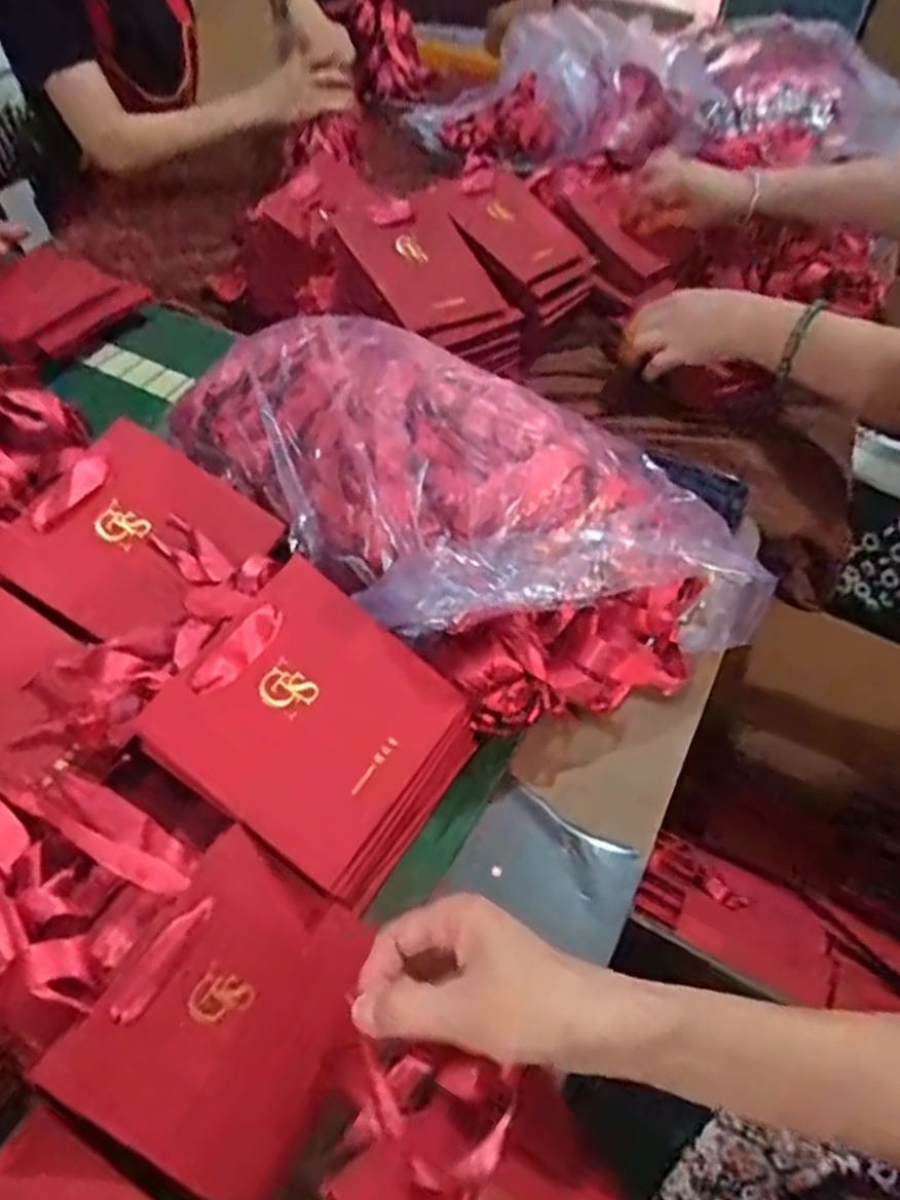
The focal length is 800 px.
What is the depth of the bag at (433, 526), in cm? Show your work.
Opposite edges: (279, 322), (674, 691)
Real size ≈ 40.8 cm
Apparent size = sqrt((674 - 279)^2 + (691 - 322)^2) = 541 px
Distance = focal length * real size / apparent size = 800 * 40.8 / 541 = 60.3 cm
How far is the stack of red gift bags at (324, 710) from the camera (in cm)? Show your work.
Opposite edges: (205, 648), (422, 826)
Real size ≈ 16.5 cm
Apparent size = sqrt((422 - 205)^2 + (826 - 648)^2) = 281 px
Distance = focal length * real size / apparent size = 800 * 16.5 / 281 = 47.0 cm
